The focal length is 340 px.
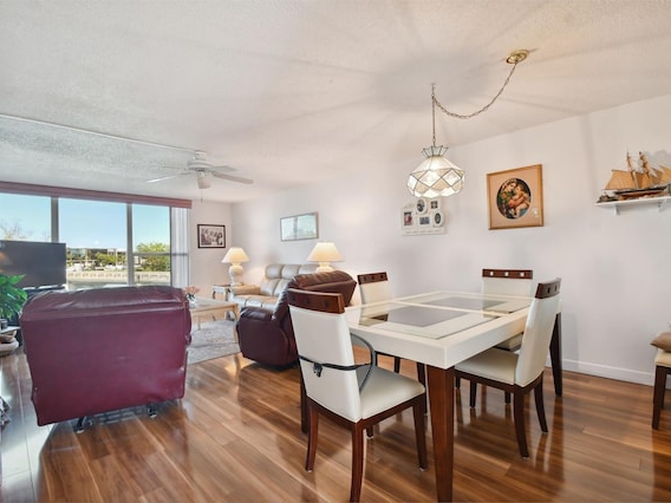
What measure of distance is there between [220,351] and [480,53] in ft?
12.7

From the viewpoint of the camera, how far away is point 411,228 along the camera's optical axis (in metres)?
4.37

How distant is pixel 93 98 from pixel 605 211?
4268 millimetres

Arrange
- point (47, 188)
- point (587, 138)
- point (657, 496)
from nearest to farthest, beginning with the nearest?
1. point (657, 496)
2. point (587, 138)
3. point (47, 188)

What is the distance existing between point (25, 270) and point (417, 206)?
17.9ft

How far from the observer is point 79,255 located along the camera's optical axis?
19.3ft

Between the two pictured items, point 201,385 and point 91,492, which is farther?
point 201,385

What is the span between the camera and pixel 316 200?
18.9 ft

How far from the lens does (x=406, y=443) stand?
2.11 metres

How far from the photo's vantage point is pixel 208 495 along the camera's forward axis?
1671 mm

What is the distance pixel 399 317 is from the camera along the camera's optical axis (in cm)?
219

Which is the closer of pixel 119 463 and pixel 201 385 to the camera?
pixel 119 463

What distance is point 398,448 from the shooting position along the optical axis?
2.06 m

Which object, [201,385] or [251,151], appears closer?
[201,385]

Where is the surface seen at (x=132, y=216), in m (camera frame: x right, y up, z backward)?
(-3.83, 0.66, -6.45)

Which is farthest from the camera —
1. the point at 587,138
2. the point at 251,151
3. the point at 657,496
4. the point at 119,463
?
the point at 251,151

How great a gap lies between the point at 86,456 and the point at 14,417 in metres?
1.05

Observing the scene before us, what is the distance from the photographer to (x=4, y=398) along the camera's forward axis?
286 cm

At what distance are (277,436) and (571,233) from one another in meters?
3.08

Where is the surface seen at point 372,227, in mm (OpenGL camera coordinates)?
(535, 349, -4897)

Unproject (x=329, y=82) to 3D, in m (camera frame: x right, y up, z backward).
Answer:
(-0.05, 1.19, -2.39)

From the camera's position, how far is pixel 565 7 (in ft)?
5.53

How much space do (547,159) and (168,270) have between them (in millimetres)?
6547
